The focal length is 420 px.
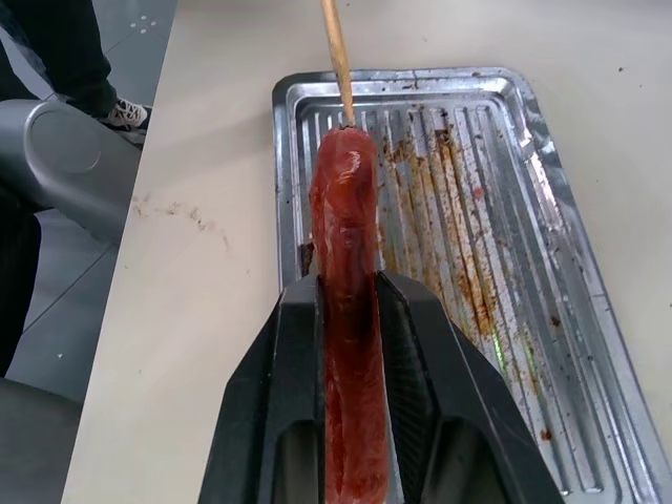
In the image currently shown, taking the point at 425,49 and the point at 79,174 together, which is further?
the point at 79,174

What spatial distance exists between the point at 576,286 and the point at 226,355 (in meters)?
0.17

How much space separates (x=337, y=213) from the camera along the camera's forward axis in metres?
0.10

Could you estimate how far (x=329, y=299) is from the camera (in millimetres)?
95

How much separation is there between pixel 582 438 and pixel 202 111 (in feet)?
0.77

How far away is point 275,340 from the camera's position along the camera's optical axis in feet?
0.23

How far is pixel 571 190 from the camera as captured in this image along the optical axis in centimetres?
20.9

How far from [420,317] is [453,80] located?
0.645 feet

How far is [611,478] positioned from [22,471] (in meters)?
0.35

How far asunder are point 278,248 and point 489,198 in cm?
11.3

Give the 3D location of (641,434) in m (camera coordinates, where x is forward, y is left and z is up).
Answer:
(0.170, -0.129, -0.076)

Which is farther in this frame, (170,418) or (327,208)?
(170,418)

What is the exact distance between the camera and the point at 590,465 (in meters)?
0.17

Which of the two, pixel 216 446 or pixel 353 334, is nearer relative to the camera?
pixel 216 446

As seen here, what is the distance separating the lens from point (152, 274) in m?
0.18

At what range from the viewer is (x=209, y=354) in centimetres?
17.3

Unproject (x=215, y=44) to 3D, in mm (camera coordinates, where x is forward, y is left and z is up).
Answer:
(238, 66, 120)

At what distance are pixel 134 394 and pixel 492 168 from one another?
0.20m

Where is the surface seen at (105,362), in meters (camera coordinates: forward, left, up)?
(0.166, 0.091, -0.045)

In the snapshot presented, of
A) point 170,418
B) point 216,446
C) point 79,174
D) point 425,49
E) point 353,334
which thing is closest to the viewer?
point 216,446

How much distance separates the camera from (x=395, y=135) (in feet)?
0.73

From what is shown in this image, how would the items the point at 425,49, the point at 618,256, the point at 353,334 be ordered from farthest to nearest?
1. the point at 425,49
2. the point at 618,256
3. the point at 353,334

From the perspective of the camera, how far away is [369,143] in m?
0.10
